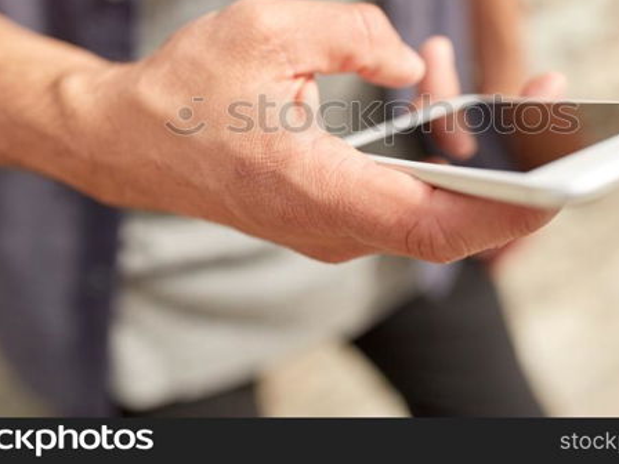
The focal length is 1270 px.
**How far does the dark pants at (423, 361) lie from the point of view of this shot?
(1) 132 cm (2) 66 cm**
2

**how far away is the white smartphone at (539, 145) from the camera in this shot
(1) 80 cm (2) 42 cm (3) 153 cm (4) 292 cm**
2

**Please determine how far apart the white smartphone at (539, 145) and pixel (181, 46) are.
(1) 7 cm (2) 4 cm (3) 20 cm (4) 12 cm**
4

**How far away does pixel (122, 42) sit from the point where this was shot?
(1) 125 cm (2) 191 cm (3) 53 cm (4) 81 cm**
3

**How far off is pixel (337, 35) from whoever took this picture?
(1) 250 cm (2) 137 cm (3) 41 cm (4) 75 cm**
3

